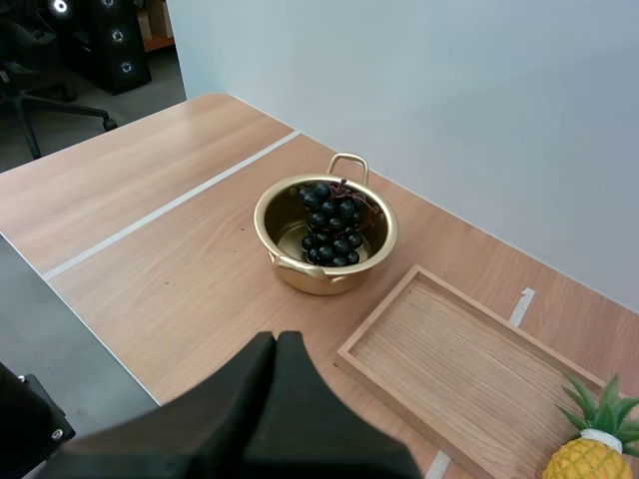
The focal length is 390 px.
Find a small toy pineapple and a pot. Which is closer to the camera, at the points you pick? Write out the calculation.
Small toy pineapple: pixel (595, 453), depth ≈ 30.5 cm
Pot: pixel (284, 218), depth ≈ 50.4 cm
Compare the depths: 30.5 < 50.4
Answer: small toy pineapple
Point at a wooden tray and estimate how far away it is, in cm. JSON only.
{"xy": [468, 370], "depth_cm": 40.3}
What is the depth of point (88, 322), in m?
0.41
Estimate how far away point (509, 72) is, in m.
0.43
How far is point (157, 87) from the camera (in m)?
2.15
